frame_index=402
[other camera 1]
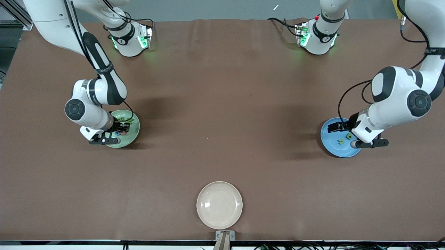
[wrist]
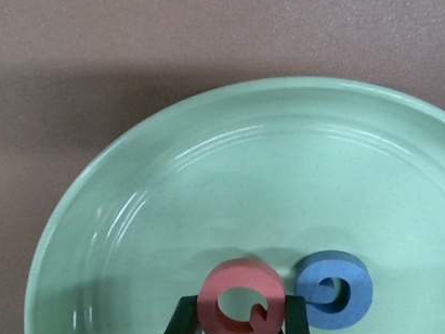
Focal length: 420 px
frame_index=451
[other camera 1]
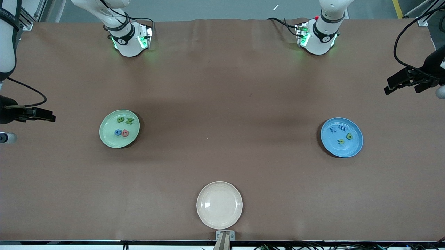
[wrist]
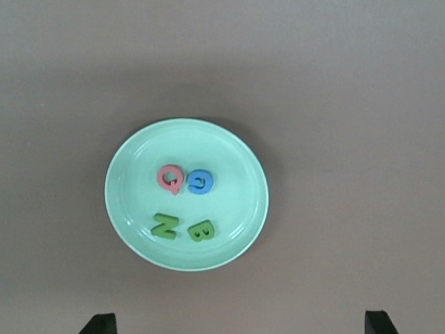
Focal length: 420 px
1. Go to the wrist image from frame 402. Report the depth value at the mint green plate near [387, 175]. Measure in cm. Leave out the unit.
15.2
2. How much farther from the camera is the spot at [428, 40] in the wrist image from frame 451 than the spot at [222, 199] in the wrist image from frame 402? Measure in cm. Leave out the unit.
29.6
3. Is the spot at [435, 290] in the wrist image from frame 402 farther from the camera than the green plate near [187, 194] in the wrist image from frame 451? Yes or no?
No.
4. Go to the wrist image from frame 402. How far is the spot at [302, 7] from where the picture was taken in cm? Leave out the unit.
14.4
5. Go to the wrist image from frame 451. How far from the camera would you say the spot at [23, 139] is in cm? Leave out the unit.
53.8
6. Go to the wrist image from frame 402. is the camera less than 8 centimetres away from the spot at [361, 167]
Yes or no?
No.
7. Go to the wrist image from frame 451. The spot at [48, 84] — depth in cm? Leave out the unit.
51.5
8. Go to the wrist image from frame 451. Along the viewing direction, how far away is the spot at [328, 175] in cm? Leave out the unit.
51.8
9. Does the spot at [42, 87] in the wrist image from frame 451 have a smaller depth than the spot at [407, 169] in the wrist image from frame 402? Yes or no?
No.
